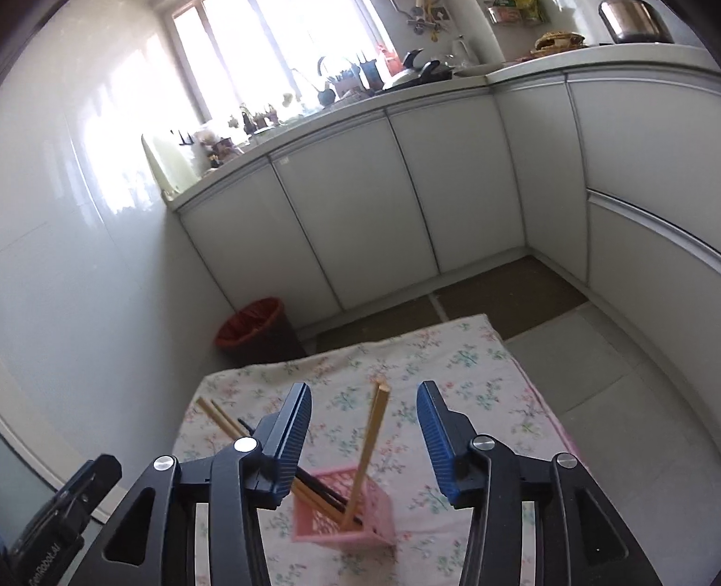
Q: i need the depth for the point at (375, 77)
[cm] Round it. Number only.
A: 113
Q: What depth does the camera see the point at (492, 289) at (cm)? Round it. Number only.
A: 101
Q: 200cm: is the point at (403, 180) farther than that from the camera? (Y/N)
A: N.
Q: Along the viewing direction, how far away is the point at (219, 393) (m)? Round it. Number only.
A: 0.51
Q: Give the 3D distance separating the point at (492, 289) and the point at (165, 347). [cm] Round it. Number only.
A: 110
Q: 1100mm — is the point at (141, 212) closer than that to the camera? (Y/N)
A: Y.
